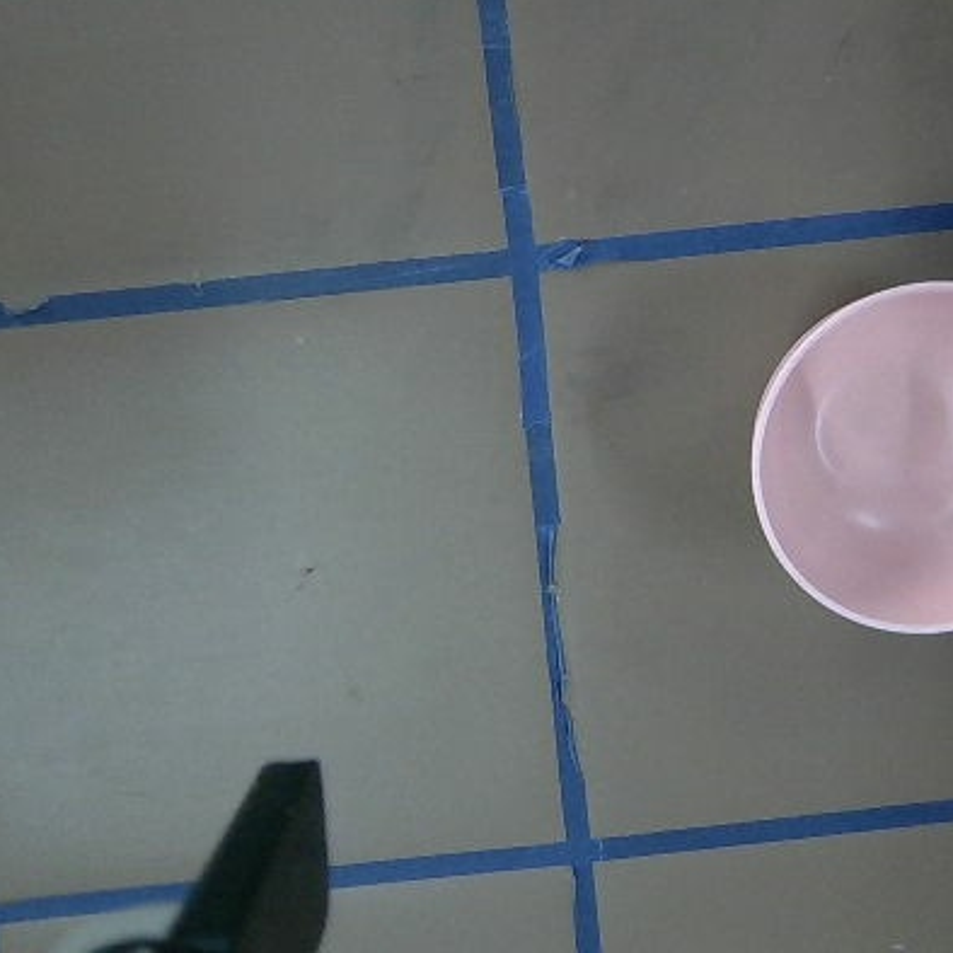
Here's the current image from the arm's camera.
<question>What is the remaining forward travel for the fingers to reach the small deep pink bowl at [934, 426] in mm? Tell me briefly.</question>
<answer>268 millimetres in the pointing direction.</answer>
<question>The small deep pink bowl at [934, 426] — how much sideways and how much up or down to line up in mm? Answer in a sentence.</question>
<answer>Shift 121 millimetres right and 11 millimetres up.</answer>
